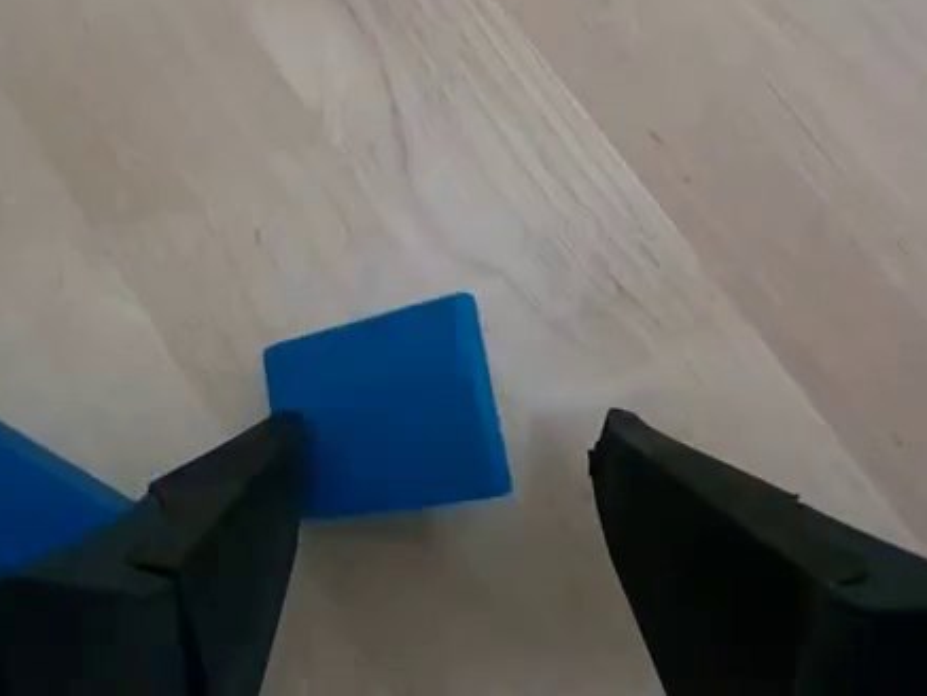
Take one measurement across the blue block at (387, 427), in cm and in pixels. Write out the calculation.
True span ≈ 3.0 cm
Edge pixels: (366, 321), (404, 508)
Span in pixels = √((404 - 366)² + (508 - 321)²) = 191 px
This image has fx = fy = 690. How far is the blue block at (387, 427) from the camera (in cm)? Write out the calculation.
Distance = focal length · true span / span in pixels = 690 · 3.0 / 191 = 10.8 cm
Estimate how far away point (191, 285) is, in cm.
12.8
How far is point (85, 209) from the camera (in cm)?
13.0
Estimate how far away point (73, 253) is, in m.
0.128
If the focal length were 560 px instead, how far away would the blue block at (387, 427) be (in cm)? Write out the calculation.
Distance = focal length · true span / span in pixels = 560 · 3.0 / 191 = 8.8 cm
